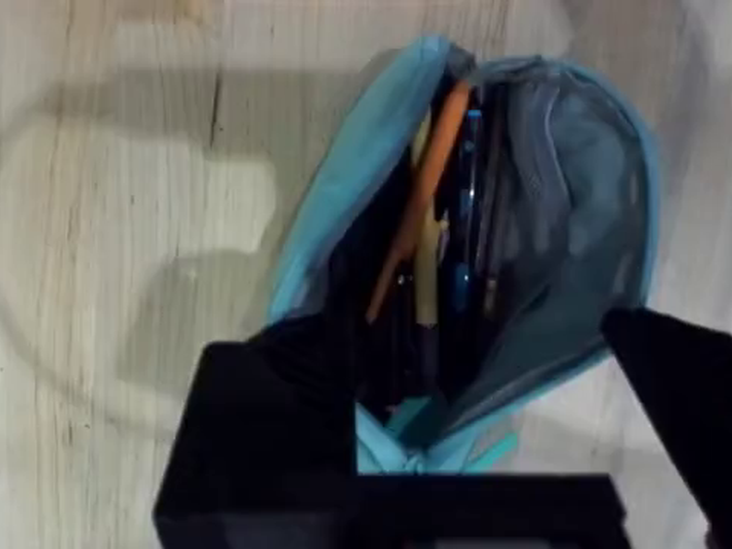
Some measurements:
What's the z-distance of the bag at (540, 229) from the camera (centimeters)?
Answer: 24.4
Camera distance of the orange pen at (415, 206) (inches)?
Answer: 9.7
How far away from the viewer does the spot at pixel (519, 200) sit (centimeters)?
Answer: 25.2
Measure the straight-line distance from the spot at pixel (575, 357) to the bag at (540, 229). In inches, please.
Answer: 2.4
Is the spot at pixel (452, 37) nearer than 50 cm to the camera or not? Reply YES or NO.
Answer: YES.
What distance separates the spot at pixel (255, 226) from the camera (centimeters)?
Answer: 27.0
